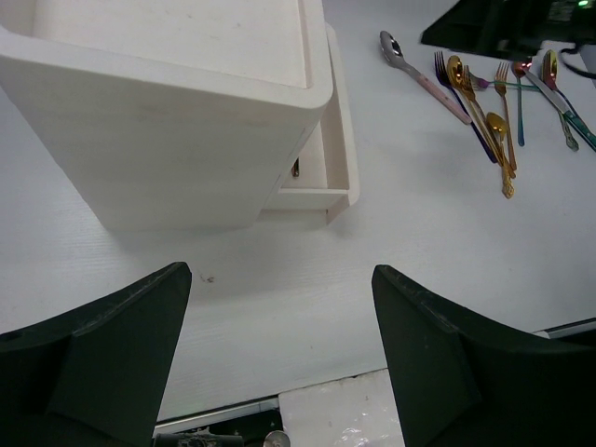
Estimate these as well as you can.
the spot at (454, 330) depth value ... 8.0 centimeters
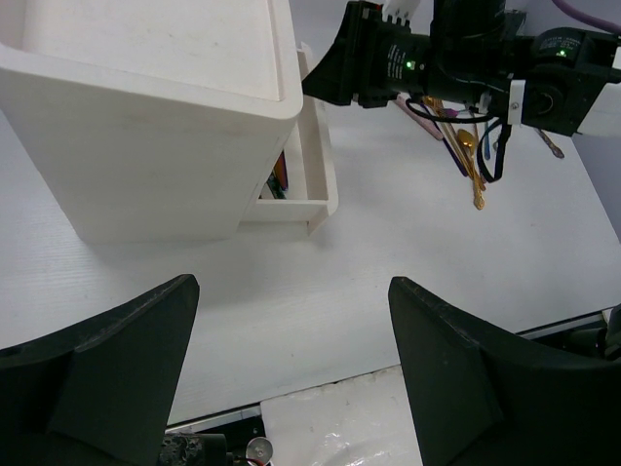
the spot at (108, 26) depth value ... 25.5 centimeters
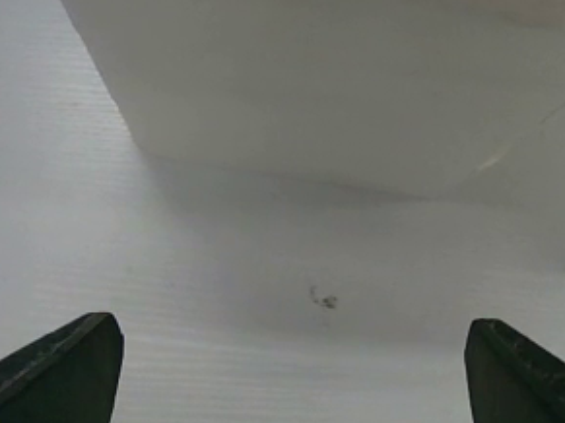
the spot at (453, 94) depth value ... 26.0 centimeters
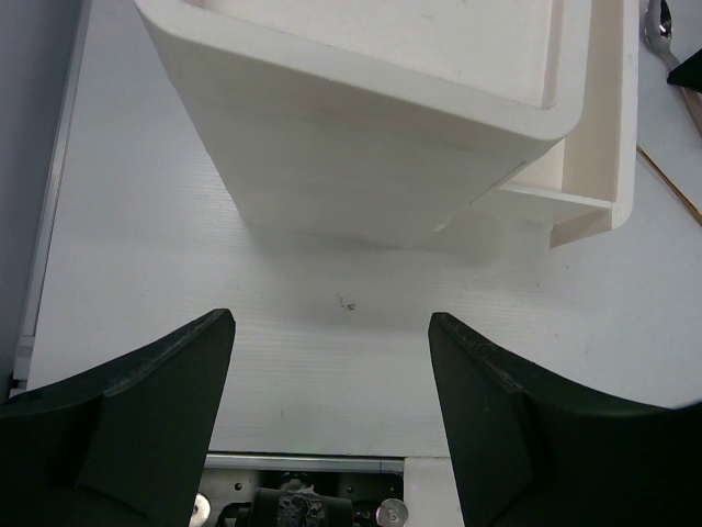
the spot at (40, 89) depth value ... 40.5 centimeters
